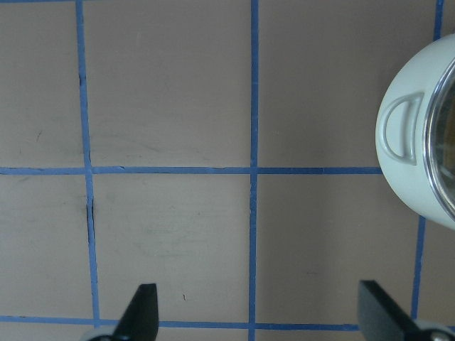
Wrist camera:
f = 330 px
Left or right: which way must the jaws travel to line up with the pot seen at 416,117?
Right, no doubt.
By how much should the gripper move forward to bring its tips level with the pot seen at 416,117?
17.7 centimeters or so.
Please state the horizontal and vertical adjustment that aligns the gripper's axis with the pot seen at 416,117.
Move 17.4 centimeters right and 9.3 centimeters up.
